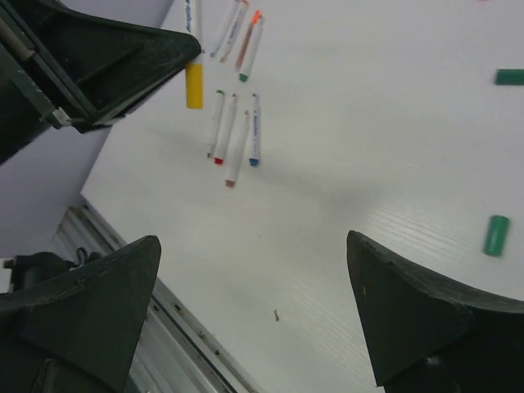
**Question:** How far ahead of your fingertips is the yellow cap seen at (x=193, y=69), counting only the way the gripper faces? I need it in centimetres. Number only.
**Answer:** 12.8

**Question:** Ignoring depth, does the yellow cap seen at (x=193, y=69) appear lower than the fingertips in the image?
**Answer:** no

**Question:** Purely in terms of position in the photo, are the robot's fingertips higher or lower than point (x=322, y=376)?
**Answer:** higher

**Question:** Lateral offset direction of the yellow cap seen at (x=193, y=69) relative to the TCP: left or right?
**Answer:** left

